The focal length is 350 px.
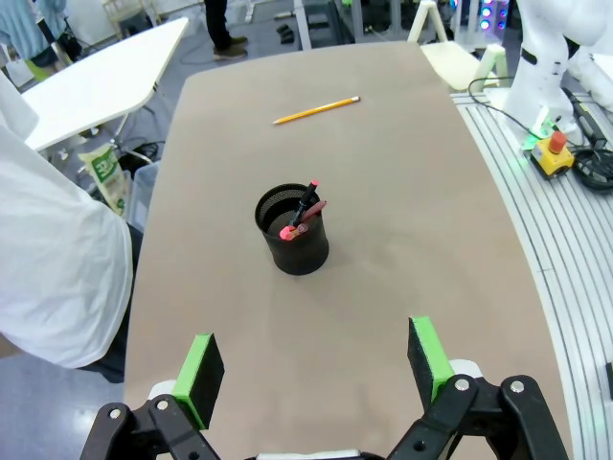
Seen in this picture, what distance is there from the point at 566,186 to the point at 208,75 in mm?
916

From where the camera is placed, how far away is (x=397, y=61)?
2.365 ft

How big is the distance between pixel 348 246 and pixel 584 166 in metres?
0.643

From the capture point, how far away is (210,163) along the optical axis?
623 mm

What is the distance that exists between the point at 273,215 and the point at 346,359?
0.678ft

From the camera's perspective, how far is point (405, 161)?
56.2 centimetres

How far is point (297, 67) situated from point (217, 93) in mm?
196

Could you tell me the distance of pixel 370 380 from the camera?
0.396 meters

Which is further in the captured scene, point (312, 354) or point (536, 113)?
point (536, 113)

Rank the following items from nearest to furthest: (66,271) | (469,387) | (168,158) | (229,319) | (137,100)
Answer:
(469,387) < (229,319) < (66,271) < (168,158) < (137,100)

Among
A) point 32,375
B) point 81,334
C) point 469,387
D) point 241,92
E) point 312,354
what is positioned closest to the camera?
point 469,387

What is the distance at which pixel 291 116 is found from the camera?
652 mm

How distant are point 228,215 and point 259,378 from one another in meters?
0.265

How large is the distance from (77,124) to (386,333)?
0.981 m

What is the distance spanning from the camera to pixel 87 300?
0.543 meters

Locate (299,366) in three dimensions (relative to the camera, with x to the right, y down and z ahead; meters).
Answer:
(-0.012, 0.160, 0.417)

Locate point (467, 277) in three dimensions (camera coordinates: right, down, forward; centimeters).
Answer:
(21.9, 5.3, 44.4)

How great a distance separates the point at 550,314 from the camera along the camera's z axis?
515 mm

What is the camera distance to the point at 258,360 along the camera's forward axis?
0.428 meters

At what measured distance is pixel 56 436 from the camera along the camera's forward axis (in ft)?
4.017

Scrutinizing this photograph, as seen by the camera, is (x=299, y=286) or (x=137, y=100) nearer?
(x=299, y=286)

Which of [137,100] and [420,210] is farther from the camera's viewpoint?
[137,100]

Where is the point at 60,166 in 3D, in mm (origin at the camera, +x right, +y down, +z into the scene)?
(-2036, -594, 2295)
